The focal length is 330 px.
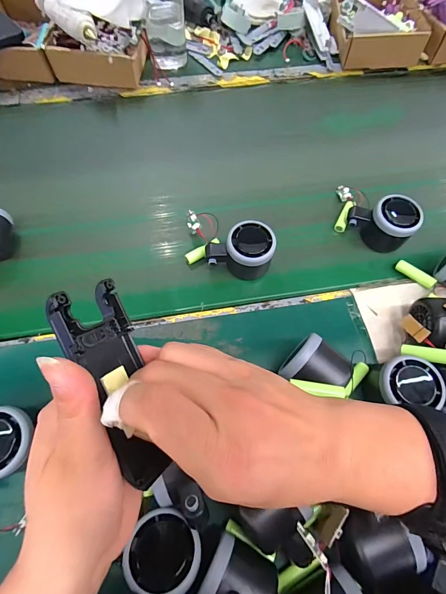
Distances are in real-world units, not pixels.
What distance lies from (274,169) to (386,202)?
6.88 inches

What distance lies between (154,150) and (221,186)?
120 millimetres

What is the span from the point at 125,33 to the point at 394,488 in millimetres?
675

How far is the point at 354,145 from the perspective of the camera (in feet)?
1.74

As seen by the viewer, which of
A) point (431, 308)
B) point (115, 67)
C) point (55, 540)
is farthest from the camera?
point (115, 67)

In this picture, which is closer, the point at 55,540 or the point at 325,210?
the point at 55,540

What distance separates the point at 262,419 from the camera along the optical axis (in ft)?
0.47

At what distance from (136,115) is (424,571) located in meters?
0.66

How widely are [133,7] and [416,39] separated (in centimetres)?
46.6

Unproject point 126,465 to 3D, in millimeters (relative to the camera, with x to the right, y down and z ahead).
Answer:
(-47, 83, 160)

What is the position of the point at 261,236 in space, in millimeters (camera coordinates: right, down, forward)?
(45, -72, 387)

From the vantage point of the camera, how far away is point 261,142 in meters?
0.52

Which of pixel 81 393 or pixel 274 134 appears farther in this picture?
pixel 274 134

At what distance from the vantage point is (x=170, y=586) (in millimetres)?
235

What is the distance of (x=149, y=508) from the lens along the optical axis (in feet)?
0.88

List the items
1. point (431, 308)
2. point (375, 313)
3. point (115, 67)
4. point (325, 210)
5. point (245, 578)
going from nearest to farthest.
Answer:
point (245, 578) → point (431, 308) → point (375, 313) → point (325, 210) → point (115, 67)

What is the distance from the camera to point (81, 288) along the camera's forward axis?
420mm

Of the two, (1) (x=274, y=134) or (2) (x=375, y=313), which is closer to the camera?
(2) (x=375, y=313)

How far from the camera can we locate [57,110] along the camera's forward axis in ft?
1.74

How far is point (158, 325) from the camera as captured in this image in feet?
1.27

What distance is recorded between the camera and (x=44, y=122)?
521 mm

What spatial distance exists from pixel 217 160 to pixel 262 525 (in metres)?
0.46

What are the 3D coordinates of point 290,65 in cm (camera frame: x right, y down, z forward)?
(12.0, -41.2, 57.8)
